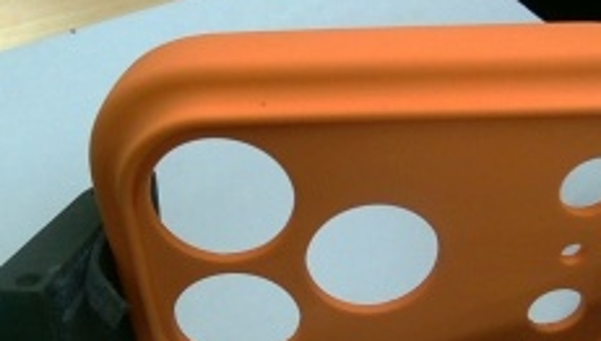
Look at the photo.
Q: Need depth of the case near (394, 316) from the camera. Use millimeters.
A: Its depth is about 80 mm.
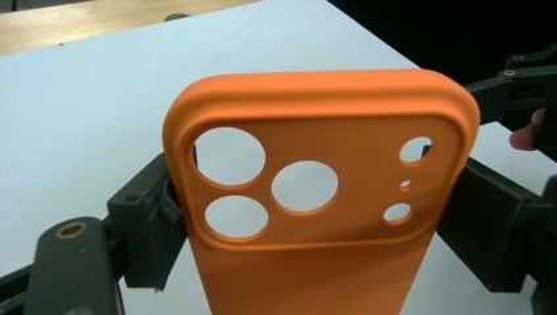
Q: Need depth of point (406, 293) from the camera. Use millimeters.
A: Its depth is about 101 mm.
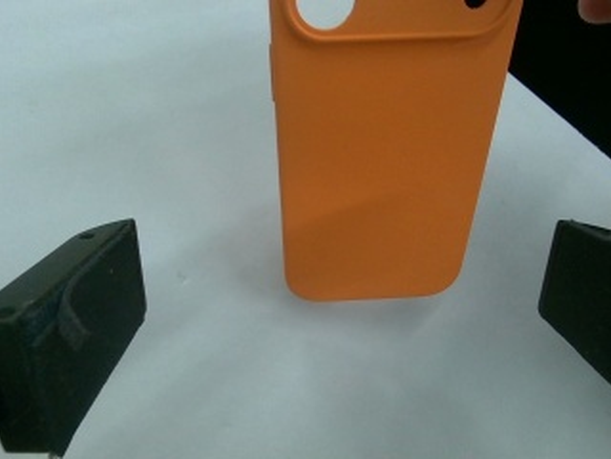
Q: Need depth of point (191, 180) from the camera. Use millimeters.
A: Its depth is about 219 mm.
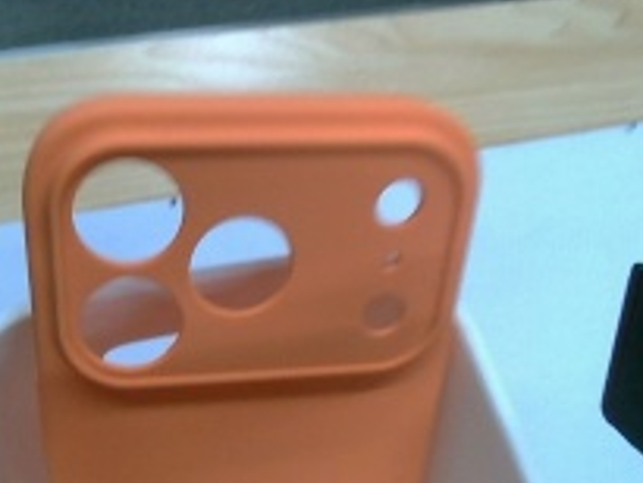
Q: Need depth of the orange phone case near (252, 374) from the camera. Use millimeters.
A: Its depth is about 118 mm.
